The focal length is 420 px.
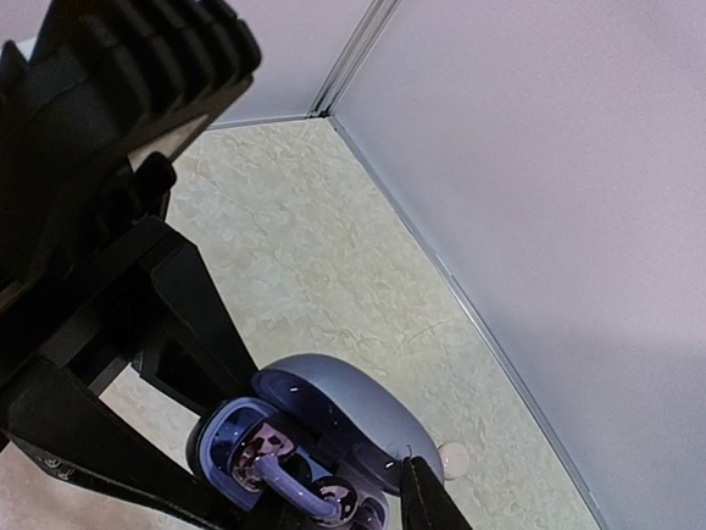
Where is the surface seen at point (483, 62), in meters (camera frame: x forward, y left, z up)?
(0.546, -0.194, 0.298)

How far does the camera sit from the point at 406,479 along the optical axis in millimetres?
87

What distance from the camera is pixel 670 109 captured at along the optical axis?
382 mm

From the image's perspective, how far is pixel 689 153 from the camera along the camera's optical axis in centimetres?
38.0

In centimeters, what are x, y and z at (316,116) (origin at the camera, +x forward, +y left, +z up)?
(79.6, 7.3, 29.7)

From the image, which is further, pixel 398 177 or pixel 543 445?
pixel 398 177

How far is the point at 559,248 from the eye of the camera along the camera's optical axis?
0.55m

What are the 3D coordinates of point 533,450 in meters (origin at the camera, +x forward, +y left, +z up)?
(0.569, -0.284, -0.290)

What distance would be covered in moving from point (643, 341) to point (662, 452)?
0.20m

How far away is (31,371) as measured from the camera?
0.236 ft

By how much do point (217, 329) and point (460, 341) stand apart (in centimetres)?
55.0

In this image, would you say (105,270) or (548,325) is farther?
(548,325)

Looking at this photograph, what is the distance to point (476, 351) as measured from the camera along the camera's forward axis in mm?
620

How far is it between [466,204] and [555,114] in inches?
8.18

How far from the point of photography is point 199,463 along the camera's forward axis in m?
0.09

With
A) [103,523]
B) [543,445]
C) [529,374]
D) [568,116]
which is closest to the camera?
[103,523]

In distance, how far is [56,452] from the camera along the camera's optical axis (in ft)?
0.23

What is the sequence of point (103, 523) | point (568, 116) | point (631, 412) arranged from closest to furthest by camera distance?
point (103, 523), point (568, 116), point (631, 412)

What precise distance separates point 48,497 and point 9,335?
338 millimetres

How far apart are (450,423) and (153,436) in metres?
0.37

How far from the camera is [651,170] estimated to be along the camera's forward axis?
42.4 cm

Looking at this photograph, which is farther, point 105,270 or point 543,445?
point 543,445

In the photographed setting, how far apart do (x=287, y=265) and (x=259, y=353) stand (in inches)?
5.16
